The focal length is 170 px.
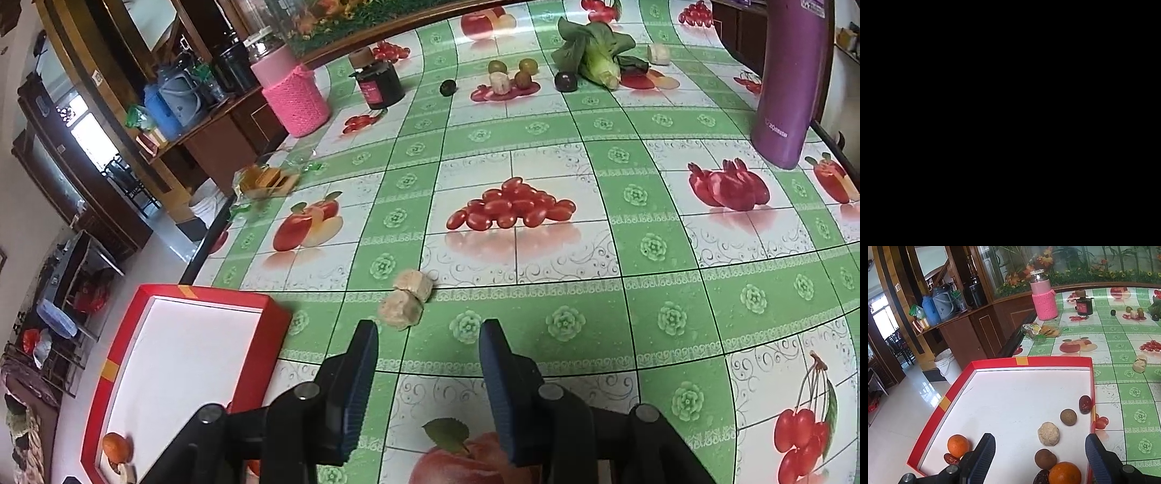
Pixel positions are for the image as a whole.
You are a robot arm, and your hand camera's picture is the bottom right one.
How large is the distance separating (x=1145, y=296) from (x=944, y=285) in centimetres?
181.3

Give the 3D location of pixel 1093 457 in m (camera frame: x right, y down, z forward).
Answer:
(0.046, 0.054, 0.079)

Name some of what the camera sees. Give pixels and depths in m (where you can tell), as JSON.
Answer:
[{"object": "beige ball", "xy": [1048, 433], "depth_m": 0.183}, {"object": "red tray", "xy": [1090, 383]}]

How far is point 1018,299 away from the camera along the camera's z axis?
140.1 centimetres

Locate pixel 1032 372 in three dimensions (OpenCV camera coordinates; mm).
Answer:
(36, 15, 325)

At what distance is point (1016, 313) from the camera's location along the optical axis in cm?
148.8

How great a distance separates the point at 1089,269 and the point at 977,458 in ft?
4.99

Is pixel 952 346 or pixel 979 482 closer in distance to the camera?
pixel 979 482

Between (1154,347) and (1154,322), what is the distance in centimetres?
19.3

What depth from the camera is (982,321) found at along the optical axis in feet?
5.00

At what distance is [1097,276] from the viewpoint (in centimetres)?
114.2

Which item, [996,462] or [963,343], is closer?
[996,462]

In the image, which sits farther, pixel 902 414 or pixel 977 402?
pixel 902 414

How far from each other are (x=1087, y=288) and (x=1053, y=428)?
1295 millimetres

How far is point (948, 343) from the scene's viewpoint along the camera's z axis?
5.580 feet

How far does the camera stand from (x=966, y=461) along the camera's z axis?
0.253 ft

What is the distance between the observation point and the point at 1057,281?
4.191 feet

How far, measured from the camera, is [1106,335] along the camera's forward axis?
381 millimetres
